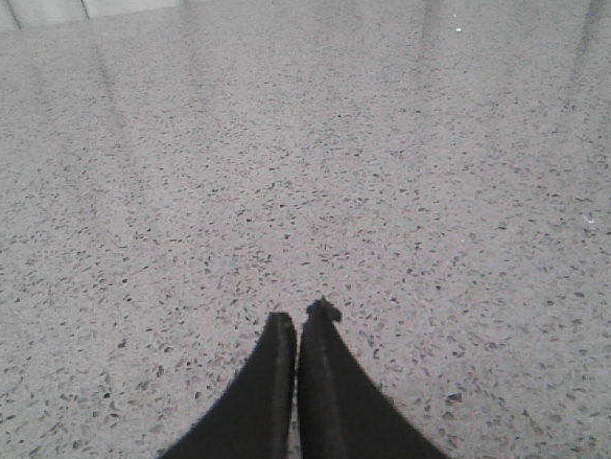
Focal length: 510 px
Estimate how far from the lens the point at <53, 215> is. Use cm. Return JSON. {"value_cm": 25.0}
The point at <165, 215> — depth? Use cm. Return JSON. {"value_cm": 24.1}
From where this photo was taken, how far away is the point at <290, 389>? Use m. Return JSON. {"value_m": 0.084}
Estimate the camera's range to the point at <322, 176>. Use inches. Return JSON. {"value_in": 10.0}
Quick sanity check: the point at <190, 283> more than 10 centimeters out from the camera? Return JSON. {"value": true}
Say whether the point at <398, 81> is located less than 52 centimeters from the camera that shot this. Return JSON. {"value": true}
